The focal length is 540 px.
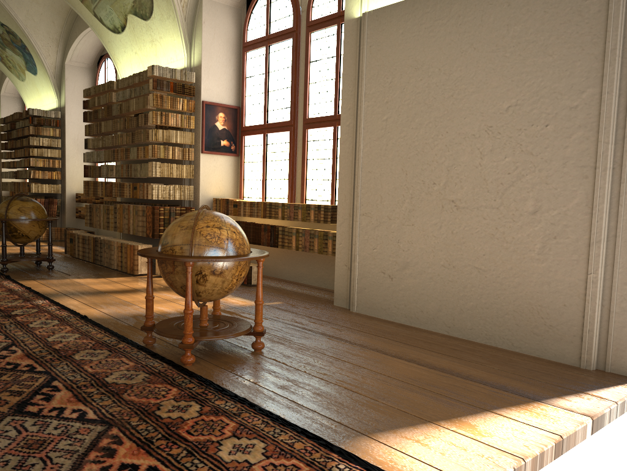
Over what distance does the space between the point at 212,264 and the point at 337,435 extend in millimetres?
2079

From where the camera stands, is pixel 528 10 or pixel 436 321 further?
pixel 436 321

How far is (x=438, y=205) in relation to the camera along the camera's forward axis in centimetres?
639

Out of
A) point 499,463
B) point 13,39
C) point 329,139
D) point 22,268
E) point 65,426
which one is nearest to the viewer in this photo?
point 499,463

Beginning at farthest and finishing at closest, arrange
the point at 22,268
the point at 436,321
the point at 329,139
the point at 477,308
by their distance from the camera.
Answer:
the point at 22,268 → the point at 329,139 → the point at 436,321 → the point at 477,308

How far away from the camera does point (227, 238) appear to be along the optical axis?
5069 millimetres

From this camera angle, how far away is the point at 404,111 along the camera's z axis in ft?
22.0

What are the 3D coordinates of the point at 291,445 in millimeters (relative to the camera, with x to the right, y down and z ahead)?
(-137, 1223, 3339)

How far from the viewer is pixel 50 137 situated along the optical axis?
1703cm

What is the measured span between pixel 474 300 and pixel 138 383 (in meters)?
3.68

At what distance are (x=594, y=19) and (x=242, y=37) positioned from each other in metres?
7.43

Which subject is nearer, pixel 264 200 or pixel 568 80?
pixel 568 80

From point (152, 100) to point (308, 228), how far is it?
3.66 meters

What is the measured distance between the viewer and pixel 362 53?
23.6ft

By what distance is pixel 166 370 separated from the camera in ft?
15.3

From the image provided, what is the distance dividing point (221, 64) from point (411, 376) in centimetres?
800

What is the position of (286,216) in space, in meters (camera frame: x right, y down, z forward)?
(-0.44, -0.49, 9.05)

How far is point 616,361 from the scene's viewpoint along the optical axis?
5.08m

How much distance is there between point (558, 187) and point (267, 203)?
5187 millimetres

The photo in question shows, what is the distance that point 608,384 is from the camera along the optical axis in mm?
4762

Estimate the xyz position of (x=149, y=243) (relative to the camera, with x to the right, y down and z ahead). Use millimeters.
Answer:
(-3670, -58, 12120)

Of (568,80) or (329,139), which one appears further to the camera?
(329,139)

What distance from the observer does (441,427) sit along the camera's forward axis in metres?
3.75
